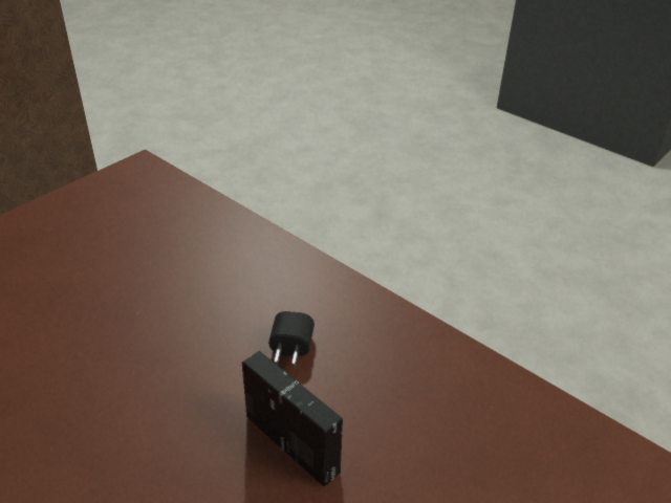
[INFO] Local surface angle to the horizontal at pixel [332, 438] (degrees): 90°
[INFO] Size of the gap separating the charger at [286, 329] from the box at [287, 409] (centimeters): 2.9 centimeters
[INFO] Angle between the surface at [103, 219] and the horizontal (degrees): 0°
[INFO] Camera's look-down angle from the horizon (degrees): 39°
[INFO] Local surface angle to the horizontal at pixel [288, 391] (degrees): 1°
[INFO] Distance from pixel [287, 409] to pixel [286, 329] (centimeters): 9.7 centimeters
